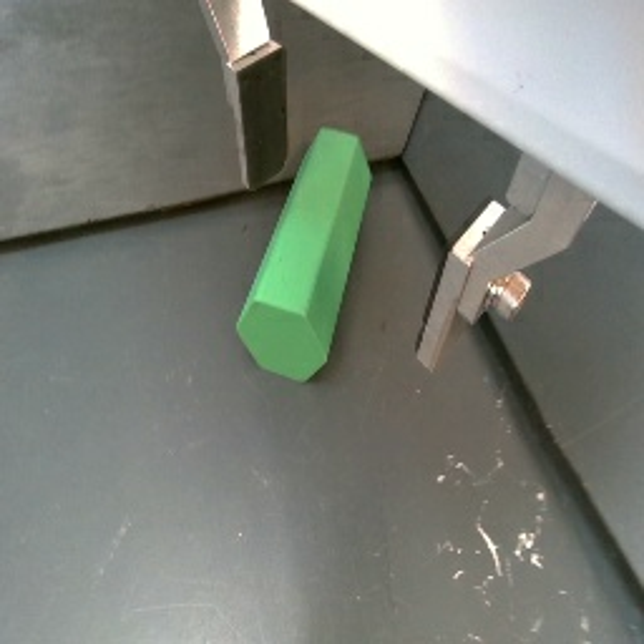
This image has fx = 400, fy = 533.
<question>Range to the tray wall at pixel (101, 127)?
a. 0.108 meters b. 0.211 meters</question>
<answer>b</answer>
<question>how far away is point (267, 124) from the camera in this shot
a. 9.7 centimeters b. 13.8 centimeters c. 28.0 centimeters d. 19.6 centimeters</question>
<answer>b</answer>
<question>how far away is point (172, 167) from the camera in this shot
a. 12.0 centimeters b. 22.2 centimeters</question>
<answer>b</answer>
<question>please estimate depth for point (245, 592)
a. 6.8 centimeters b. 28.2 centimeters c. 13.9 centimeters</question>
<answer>c</answer>
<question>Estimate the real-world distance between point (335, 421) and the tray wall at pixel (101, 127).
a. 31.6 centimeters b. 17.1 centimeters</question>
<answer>b</answer>
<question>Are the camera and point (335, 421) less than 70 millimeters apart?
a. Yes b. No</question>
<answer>b</answer>
